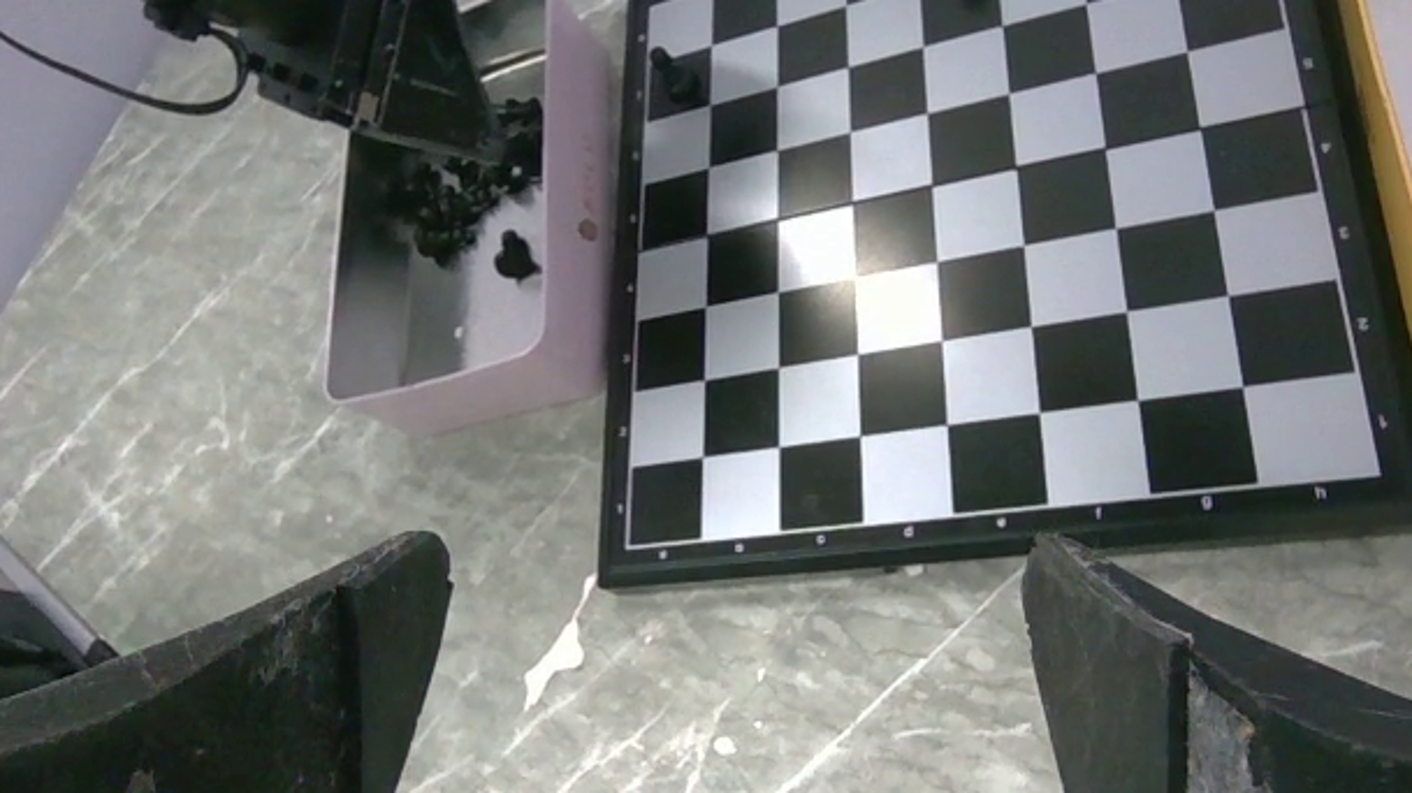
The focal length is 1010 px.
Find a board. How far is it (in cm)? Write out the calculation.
Pixel: (1009, 309)
Edges: (616, 248), (1363, 193)
Size in pixels = sqrt((1363 - 616)**2 + (248 - 193)**2) = 749 px
Physical size ~ 28.0 cm
Distance = focal length * physical size / size in pixels = 1010 * 28.0 / 749 = 37.8 cm
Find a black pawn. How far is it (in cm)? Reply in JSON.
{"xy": [682, 77], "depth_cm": 44.0}
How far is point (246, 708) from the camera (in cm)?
9.4
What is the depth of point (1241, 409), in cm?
31.4
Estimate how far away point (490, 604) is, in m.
0.43
